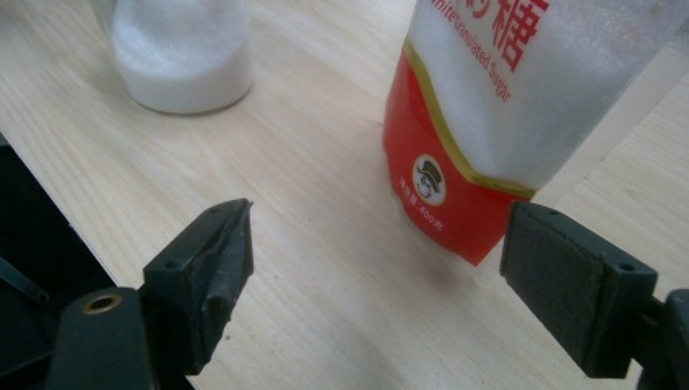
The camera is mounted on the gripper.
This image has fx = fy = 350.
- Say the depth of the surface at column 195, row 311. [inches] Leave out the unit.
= 2.7
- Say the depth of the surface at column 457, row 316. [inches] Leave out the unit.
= 6.2
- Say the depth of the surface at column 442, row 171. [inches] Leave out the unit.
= 5.7
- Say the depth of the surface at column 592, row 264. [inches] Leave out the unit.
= 2.7
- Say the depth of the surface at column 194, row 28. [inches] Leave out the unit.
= 6.9
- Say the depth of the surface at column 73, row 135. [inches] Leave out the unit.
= 7.5
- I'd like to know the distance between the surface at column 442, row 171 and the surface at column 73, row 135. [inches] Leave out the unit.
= 7.6
